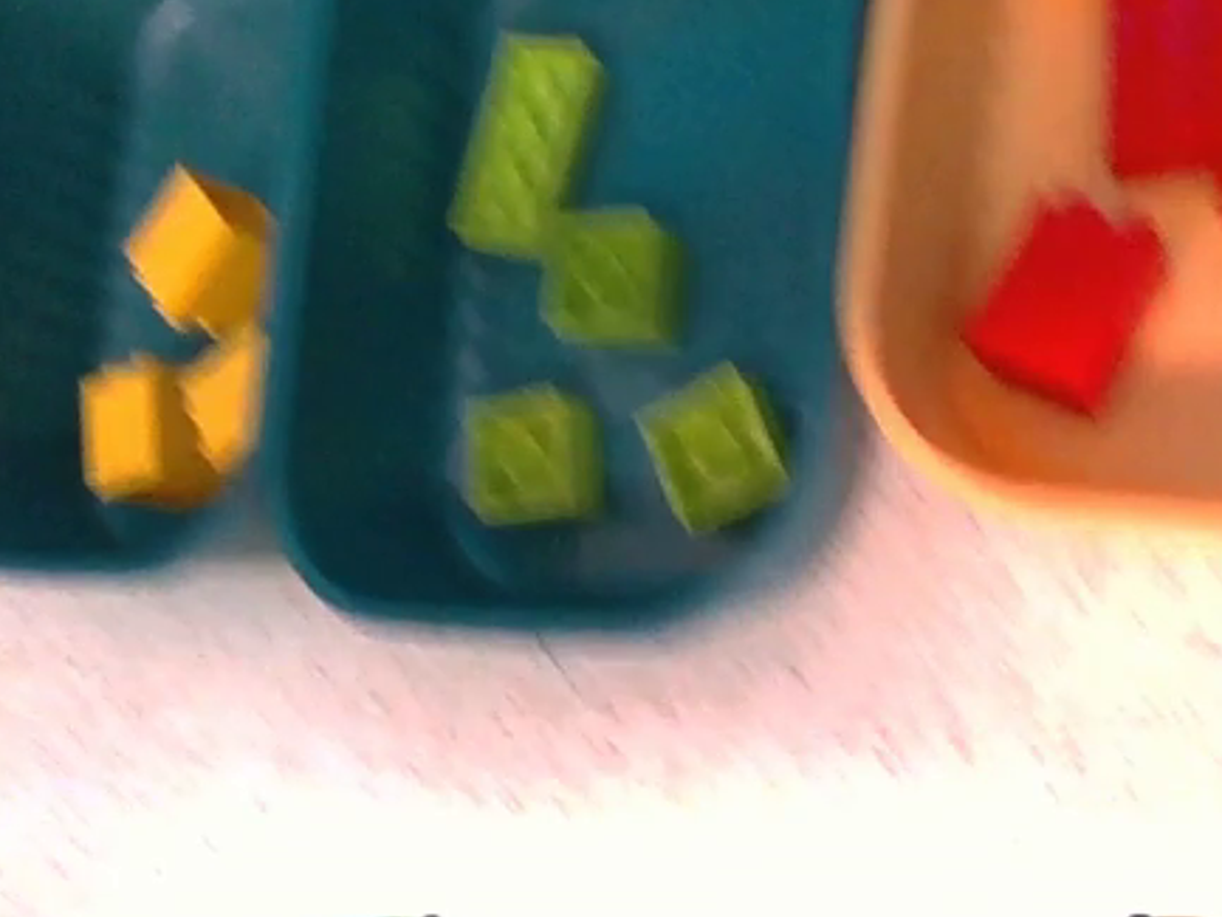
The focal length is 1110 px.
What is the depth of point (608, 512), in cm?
33.0
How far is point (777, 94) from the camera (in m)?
0.322
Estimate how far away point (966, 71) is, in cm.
27.8
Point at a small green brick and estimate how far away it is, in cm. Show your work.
Position in the image: (546, 80)
Edge pixels: (494, 253), (559, 37)
Size in pixels = √((559 - 494)² + (253 - 37)²) = 226 px
Actual size ≈ 6.9 cm
Distance from the camera = focal length · actual size / size in pixels = 1110 · 6.9 / 226 = 33.9 cm
